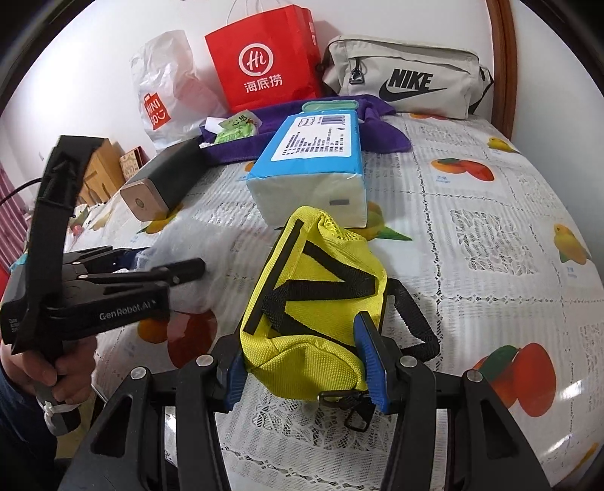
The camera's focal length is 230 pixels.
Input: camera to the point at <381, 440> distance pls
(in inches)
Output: 3.5 inches
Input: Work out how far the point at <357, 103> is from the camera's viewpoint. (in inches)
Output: 9.3 inches
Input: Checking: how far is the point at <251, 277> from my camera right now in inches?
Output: 6.9 inches
